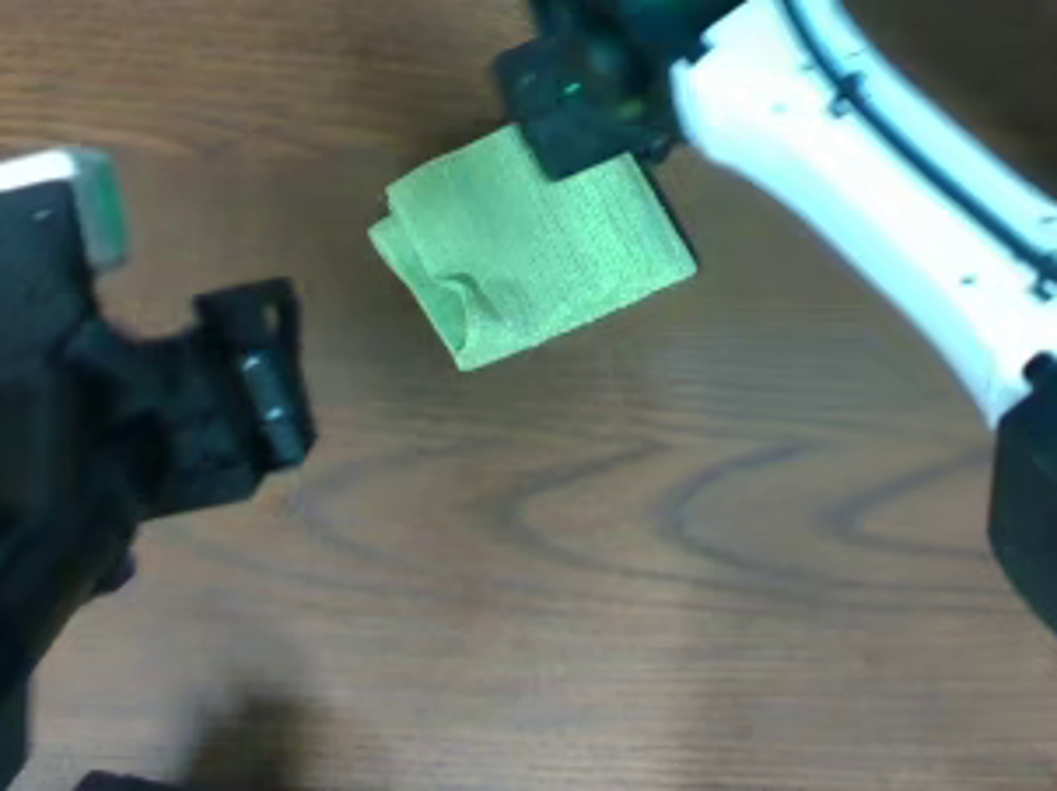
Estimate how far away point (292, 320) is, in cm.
60.4
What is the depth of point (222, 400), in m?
0.527
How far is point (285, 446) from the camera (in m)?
0.555
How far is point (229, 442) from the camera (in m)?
0.532
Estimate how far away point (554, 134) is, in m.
0.751
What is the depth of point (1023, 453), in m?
0.466
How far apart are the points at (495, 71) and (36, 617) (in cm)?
36.8
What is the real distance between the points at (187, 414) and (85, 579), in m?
0.070
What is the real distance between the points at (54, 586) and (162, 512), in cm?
9.0
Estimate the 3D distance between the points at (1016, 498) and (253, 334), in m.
0.258
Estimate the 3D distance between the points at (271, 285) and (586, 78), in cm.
14.0
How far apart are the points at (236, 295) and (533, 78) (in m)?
0.248
